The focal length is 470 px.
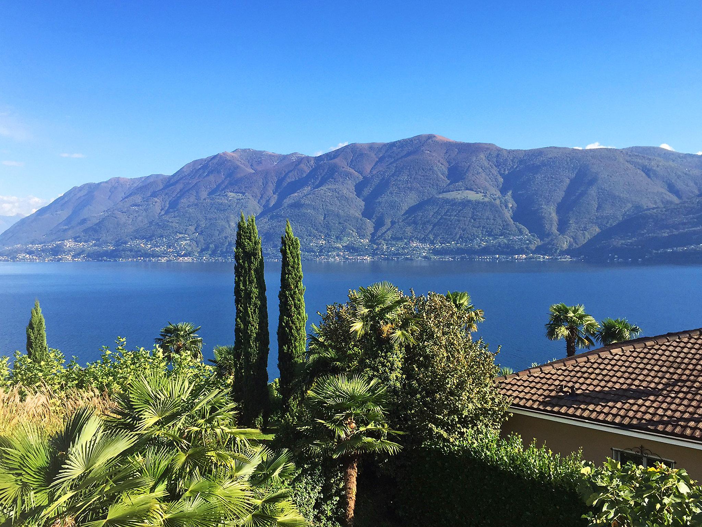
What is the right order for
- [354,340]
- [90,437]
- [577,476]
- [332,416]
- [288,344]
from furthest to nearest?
1. [288,344]
2. [354,340]
3. [332,416]
4. [577,476]
5. [90,437]

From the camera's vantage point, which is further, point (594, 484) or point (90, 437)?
point (594, 484)

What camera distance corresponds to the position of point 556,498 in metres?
6.88

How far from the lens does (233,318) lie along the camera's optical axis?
70125 millimetres

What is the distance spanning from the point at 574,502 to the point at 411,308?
535cm

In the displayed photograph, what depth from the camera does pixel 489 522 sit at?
7.76 m

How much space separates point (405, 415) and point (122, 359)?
7.72 meters

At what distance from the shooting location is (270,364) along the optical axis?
49062 mm

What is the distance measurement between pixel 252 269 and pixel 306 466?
972cm

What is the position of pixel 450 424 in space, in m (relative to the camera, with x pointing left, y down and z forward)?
(-1.96, 3.15, 9.25)

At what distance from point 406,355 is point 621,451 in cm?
441

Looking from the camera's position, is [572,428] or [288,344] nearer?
[572,428]

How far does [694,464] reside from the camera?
8.12 metres

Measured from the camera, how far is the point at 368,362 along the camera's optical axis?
10328 millimetres

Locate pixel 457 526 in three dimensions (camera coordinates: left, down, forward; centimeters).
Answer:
(-190, 467, 838)

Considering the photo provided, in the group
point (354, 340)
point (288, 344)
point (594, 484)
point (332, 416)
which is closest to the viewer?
point (594, 484)

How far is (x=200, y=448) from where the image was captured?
560 centimetres

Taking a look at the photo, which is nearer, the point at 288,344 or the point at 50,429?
the point at 50,429

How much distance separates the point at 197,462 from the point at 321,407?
3.73 metres

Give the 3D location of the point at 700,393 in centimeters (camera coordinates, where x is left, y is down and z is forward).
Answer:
(-650, 242, 877)

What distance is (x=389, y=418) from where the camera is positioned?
9.88 m

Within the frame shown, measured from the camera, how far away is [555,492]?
6.90 metres

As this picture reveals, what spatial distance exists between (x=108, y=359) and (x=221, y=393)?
8.29m
